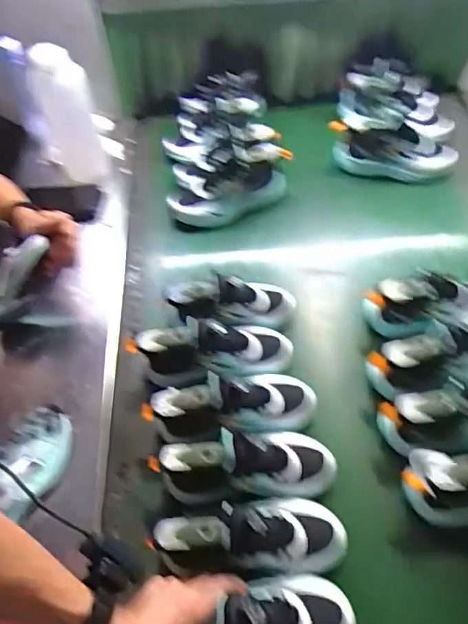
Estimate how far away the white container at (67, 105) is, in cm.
97.9
